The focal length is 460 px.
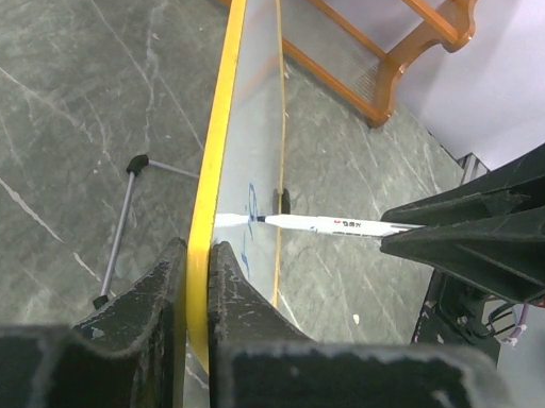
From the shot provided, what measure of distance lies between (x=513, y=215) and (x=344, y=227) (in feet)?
0.27

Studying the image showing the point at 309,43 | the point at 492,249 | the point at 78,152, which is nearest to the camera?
the point at 492,249

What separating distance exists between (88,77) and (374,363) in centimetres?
46.0

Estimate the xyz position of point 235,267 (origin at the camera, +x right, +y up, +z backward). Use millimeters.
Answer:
(-9, -16, -113)

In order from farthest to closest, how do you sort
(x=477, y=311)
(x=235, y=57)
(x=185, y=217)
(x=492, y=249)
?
1. (x=477, y=311)
2. (x=185, y=217)
3. (x=492, y=249)
4. (x=235, y=57)

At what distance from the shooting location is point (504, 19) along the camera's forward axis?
72.2 centimetres

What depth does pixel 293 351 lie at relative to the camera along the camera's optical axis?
34 mm

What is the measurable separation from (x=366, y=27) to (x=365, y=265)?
0.41 meters

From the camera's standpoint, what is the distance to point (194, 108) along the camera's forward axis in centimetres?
49.8

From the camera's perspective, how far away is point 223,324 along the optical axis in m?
0.08

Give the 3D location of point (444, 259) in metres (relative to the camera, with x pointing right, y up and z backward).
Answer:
(0.093, -0.031, -0.264)

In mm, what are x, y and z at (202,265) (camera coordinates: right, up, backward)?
(-18, -16, -119)

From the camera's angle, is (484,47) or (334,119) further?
(484,47)

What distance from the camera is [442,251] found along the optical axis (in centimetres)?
25.8

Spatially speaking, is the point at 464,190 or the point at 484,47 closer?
the point at 464,190

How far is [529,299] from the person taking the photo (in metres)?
0.26

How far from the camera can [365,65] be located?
75.4cm

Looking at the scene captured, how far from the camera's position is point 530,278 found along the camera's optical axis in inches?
9.79

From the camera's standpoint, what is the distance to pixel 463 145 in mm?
869

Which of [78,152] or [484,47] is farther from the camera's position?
[484,47]

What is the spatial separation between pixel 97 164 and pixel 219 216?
285 millimetres

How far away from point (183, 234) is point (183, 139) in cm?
10.9

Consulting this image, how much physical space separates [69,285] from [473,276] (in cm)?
27.4
